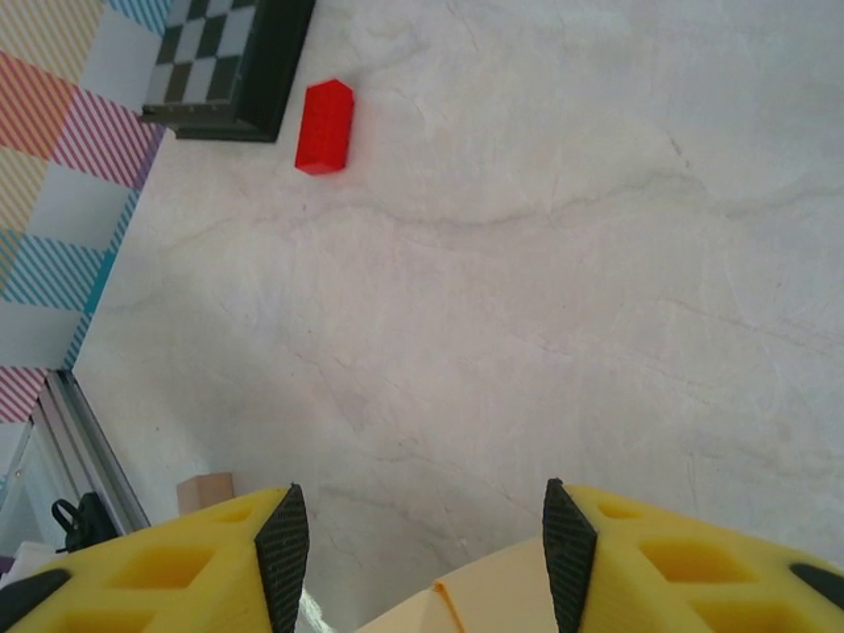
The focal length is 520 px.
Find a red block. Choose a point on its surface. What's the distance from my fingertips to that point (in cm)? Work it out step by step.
Where the fingertips would meet: at (424, 513), depth ~ 9.3 cm
Red block: at (330, 102), depth ~ 36.9 cm
Ahead = object depth - fingertip depth = 36.9 - 9.3 = 27.6 cm
Right of the fingertips ~ -6.3 cm
Down from the fingertips ~ -19.0 cm
Total distance = sqrt(ahead**2 + right**2 + down**2) = sqrt(27.6**2 + (-6.3)**2 + (-19.0)**2) = 34.1 cm
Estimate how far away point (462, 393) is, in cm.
29.8
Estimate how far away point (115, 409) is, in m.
0.544
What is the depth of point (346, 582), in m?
0.328
